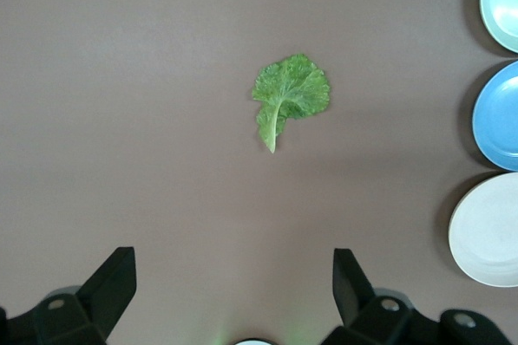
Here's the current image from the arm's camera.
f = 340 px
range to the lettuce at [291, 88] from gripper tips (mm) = 444
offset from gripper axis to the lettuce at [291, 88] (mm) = 72 right, 114 up
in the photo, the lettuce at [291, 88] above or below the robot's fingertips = above
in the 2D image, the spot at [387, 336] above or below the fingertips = below
